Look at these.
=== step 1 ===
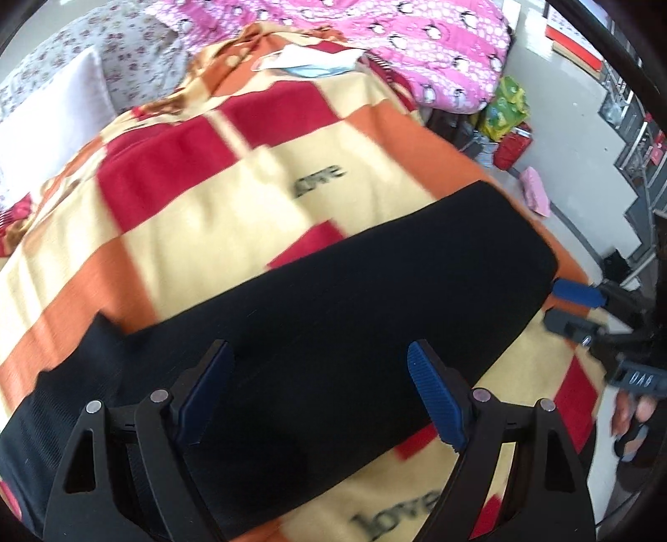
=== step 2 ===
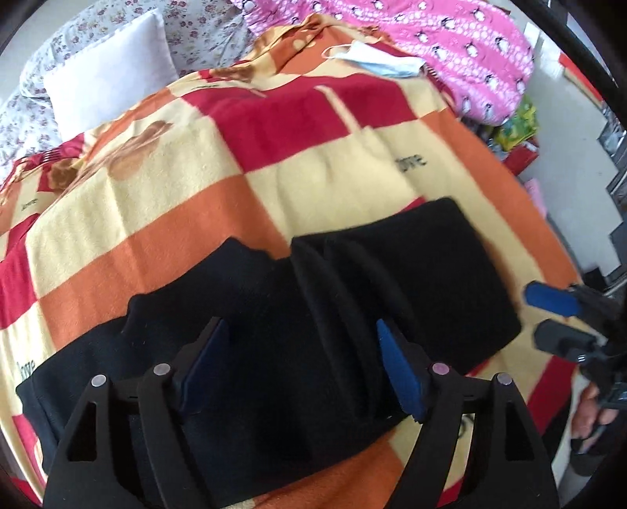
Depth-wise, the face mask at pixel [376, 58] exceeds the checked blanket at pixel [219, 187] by 14.0 cm.
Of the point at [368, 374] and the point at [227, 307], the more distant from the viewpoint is the point at [227, 307].
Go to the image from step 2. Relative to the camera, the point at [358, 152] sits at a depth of 22.3 cm.
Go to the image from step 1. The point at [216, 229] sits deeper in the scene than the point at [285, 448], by 7.9 cm.
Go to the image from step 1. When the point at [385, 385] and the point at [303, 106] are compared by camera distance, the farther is the point at [303, 106].
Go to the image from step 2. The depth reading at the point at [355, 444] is 10.3 cm.
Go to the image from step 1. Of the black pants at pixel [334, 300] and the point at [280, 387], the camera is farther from the black pants at pixel [334, 300].
